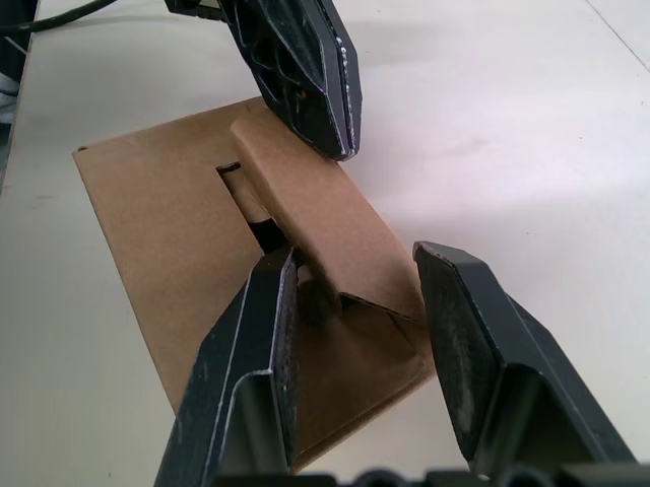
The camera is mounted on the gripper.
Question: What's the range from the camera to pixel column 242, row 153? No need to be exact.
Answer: That's 12 cm.

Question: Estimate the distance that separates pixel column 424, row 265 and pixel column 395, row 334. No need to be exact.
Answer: Roughly 2 cm in a straight line.

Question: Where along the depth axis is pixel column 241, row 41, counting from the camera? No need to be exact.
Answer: I'd say 12 cm.

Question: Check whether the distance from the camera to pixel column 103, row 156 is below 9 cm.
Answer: no

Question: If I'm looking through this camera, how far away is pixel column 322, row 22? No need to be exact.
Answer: Roughly 11 cm from the viewpoint.

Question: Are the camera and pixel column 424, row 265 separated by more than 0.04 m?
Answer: yes

